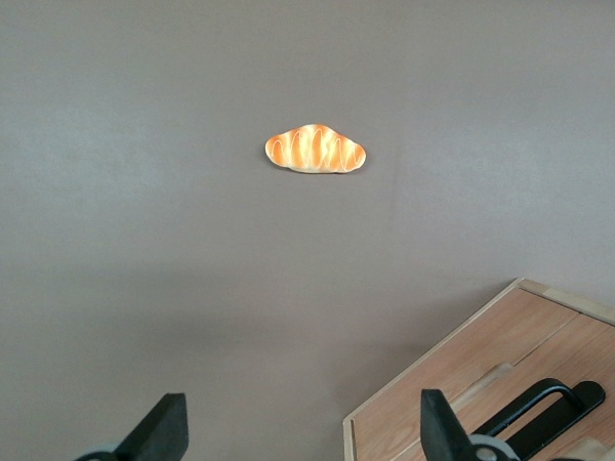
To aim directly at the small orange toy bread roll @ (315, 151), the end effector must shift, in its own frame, up.
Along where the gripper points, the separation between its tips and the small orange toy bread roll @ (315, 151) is 38.9 centimetres.
